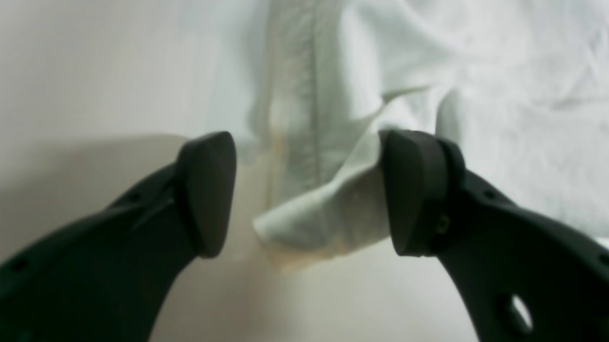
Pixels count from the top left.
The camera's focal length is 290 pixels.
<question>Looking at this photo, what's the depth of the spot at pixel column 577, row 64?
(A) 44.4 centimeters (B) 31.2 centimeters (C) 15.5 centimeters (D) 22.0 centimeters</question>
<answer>(C)</answer>
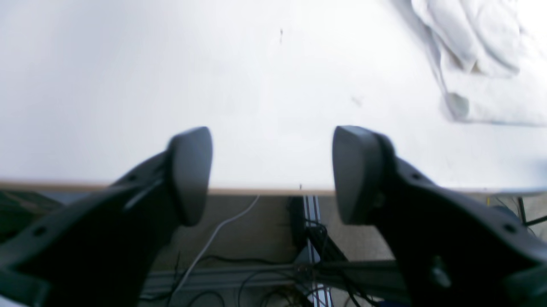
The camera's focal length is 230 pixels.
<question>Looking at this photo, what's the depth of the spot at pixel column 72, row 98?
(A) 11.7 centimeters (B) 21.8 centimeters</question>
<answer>(B)</answer>
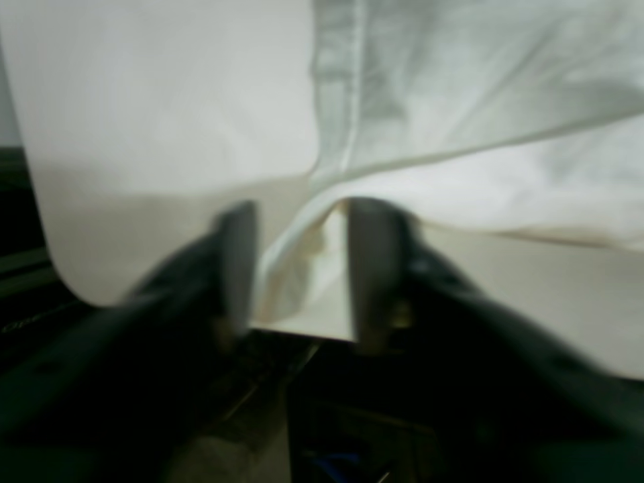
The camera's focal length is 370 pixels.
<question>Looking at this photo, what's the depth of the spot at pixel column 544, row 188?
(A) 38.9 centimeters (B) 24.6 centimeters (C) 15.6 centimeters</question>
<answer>(C)</answer>
